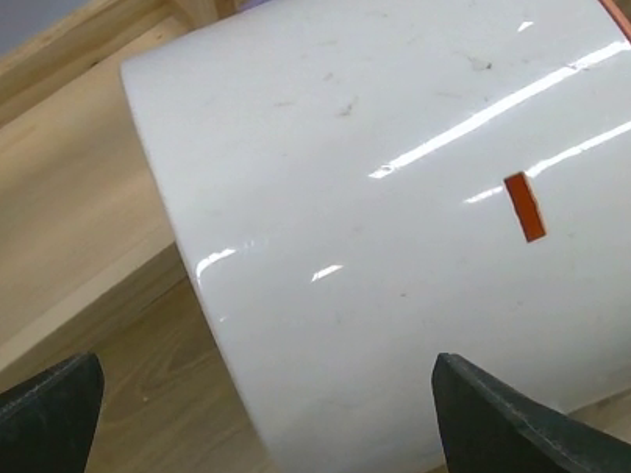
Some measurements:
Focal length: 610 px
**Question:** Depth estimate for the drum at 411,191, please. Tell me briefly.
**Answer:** It's 7.9 in away.

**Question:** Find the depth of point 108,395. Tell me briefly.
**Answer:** Roughly 16.6 in from the viewpoint.

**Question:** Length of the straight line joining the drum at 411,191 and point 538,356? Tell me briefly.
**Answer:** Roughly 2.9 in in a straight line.

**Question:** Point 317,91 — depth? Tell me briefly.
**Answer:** Close to 8.4 in.

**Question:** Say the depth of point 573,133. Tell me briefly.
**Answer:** Depth: 8.0 in.

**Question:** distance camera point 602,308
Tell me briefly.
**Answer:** I'd estimate 8.2 in.

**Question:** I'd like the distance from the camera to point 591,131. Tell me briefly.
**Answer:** It's roughly 8.0 in from the lens.

